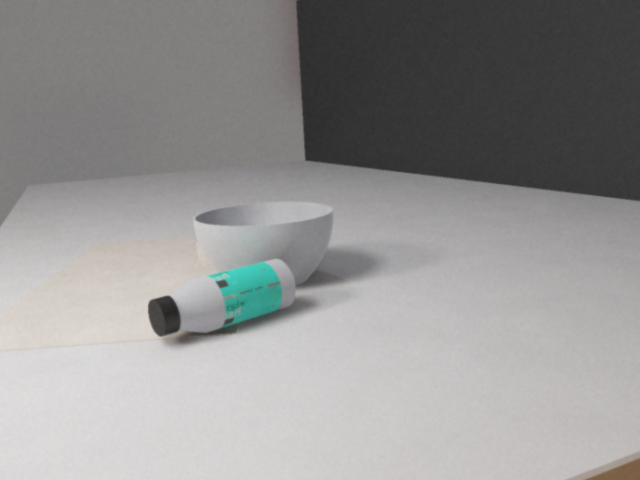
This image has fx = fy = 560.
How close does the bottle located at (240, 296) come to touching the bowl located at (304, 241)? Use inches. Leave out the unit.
0.5

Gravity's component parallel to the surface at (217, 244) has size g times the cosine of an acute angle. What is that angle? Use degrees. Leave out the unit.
10

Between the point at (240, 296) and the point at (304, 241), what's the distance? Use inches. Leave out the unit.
4.2

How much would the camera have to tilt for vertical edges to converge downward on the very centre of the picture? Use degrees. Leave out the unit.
78

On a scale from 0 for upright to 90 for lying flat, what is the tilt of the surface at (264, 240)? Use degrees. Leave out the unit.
8

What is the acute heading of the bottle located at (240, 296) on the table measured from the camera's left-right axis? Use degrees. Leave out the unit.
41

